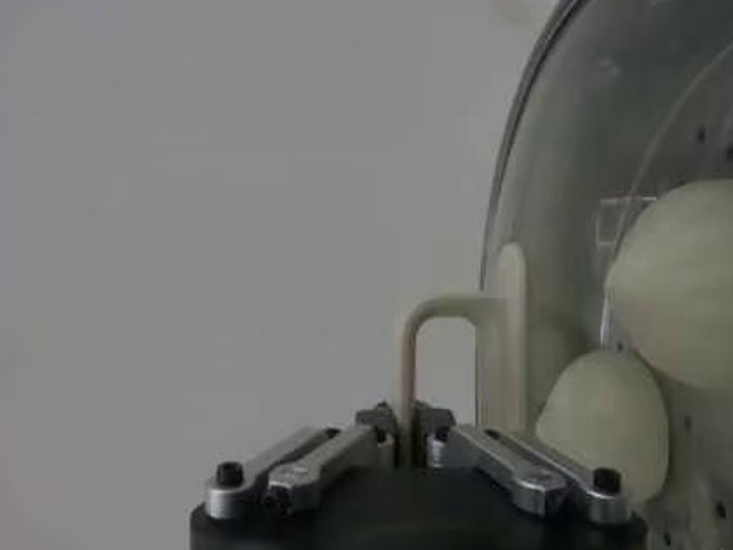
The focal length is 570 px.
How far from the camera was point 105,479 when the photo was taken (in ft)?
1.728

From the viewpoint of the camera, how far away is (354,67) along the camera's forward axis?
528mm

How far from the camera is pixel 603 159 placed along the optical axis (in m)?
0.271

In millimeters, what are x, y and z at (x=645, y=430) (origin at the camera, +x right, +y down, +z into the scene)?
(127, 71, 256)

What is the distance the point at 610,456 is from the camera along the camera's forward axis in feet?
0.848

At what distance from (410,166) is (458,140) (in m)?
0.051

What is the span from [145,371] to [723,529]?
1.516 feet

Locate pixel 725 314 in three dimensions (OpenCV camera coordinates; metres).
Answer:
(0.118, 0.013, 0.184)

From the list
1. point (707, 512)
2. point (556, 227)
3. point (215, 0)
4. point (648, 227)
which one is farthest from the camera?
point (215, 0)

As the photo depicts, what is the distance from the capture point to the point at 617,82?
23.6 centimetres

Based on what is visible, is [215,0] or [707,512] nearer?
[707,512]

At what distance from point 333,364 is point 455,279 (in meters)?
0.137

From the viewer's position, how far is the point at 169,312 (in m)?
0.532

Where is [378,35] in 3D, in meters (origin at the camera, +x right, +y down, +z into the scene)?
(0.011, -0.221, 0.527)

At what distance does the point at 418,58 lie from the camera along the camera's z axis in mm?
528

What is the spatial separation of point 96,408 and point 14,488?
0.103 metres

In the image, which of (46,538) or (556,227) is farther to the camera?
(46,538)

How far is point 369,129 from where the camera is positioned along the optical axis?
1.739ft

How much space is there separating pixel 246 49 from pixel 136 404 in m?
0.340

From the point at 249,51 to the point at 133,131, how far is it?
12.9 cm

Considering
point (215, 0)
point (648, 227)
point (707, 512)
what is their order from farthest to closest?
point (215, 0), point (707, 512), point (648, 227)

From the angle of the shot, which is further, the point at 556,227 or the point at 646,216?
the point at 556,227

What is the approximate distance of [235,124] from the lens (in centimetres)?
52.9
